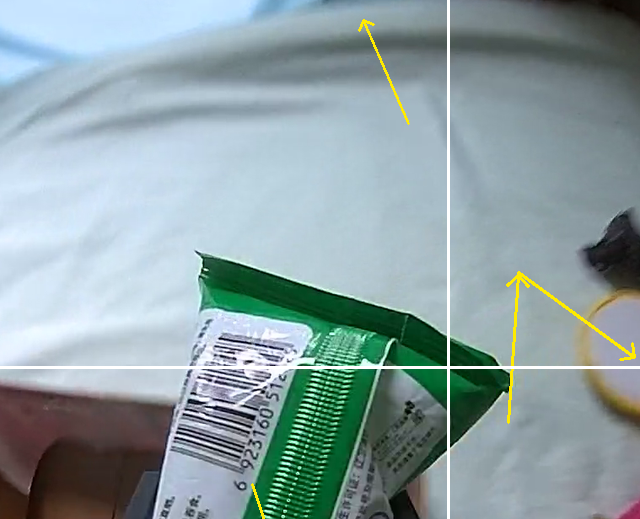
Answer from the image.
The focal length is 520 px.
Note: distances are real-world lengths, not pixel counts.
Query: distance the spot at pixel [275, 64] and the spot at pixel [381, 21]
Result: Roughly 14.0 cm.
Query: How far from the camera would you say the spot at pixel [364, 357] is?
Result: Roughly 9.4 cm.
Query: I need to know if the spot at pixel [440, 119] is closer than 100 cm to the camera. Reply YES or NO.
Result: YES.
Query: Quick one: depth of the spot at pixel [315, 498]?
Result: Roughly 8.3 cm.
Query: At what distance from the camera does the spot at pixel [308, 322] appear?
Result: Roughly 10.2 cm.
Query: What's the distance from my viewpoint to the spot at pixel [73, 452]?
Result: Roughly 32.4 cm.
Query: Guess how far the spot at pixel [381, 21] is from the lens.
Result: Roughly 57.9 cm.
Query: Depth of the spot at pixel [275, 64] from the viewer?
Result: Roughly 57.1 cm.
